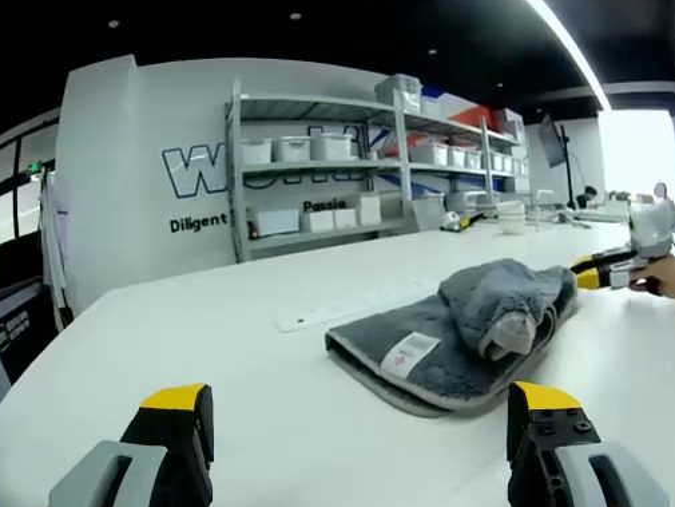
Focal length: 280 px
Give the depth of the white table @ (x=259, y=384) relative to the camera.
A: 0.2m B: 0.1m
A

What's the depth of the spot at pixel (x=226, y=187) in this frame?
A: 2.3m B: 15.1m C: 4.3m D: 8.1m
A

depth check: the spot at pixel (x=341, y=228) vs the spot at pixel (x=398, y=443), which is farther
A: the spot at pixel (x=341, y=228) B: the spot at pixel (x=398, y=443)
A

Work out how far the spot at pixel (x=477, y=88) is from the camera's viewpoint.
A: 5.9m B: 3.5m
B

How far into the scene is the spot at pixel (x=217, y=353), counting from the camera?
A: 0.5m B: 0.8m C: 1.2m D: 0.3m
D

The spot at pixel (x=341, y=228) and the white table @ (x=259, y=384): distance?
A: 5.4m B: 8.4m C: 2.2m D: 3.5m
C

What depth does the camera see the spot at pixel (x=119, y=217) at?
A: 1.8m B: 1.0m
A

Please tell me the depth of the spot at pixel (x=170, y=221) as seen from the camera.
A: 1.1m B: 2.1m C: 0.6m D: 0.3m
B

